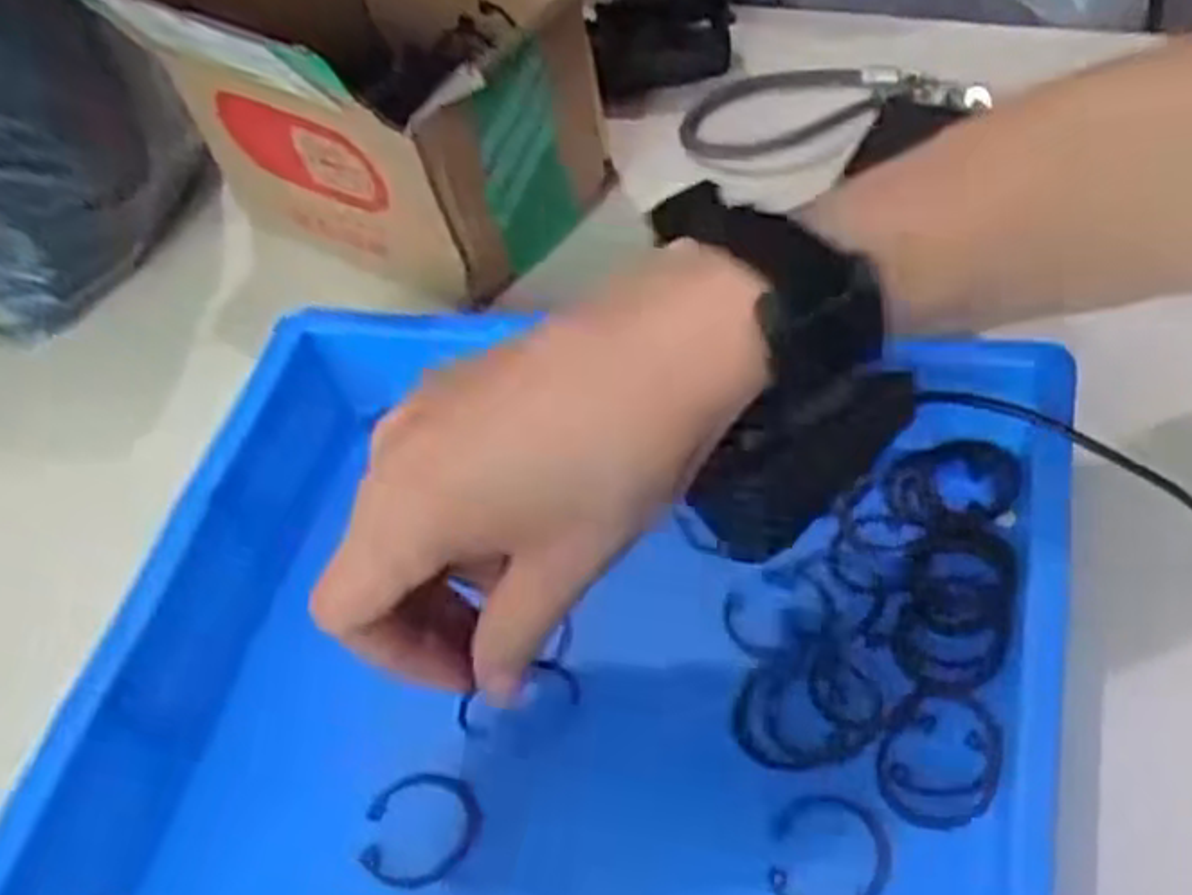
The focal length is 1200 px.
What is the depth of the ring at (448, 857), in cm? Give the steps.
Endpoints: (367, 820), (483, 820)
Real span ≈ 3.5 cm
Span in pixels = 483 − 367 = 116 px
Distance = focal length × real span / span in pixels = 1200 × 3.5 / 116 = 36.2 cm
